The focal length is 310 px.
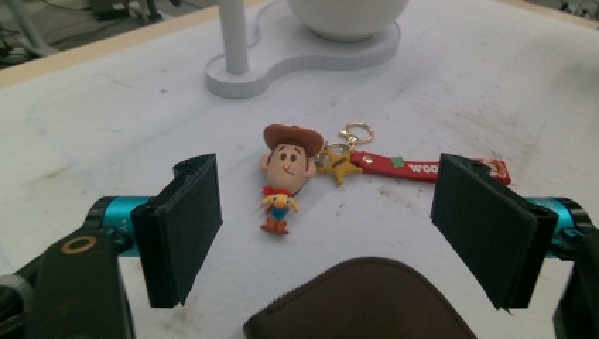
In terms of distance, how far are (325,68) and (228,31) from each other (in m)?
0.10

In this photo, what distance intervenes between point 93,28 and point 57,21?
8.30 inches

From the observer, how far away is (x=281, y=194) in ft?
0.61

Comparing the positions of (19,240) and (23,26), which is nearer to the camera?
(19,240)

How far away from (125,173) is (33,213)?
5.3cm

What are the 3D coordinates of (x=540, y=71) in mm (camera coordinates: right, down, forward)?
(273, -112, 345)

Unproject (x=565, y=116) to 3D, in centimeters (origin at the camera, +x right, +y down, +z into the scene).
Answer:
(25.1, -5.0, 28.7)

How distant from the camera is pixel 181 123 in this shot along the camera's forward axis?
240 millimetres

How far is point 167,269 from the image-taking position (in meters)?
0.07

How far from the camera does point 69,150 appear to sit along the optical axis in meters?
0.21

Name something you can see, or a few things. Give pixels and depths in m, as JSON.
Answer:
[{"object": "red strap", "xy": [424, 168], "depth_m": 0.215}, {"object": "cowboy figure keychain", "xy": [286, 170], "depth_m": 0.186}, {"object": "gold star charm", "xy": [338, 164], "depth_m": 0.212}]

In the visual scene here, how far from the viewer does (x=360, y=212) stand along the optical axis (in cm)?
19.6

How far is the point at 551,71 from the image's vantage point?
0.35 metres

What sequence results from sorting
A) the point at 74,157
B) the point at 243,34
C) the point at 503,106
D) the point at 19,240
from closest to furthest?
1. the point at 19,240
2. the point at 74,157
3. the point at 243,34
4. the point at 503,106

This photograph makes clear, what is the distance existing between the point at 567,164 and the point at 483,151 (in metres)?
0.07

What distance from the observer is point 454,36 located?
1.291 feet

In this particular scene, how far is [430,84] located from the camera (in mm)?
309

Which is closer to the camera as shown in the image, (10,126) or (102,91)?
(10,126)
